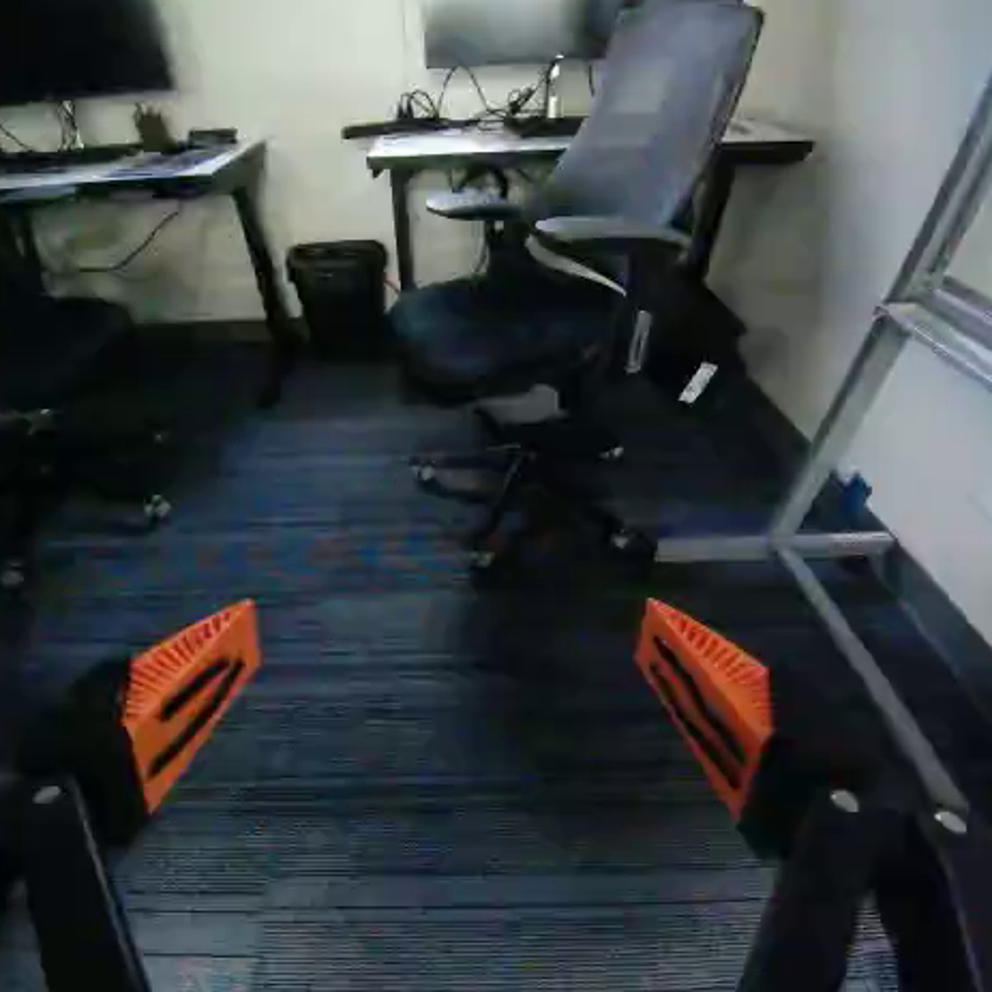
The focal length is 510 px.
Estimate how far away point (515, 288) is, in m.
1.185
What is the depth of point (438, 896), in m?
0.807
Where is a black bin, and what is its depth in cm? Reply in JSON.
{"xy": [339, 298], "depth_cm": 198.1}
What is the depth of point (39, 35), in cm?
143.2
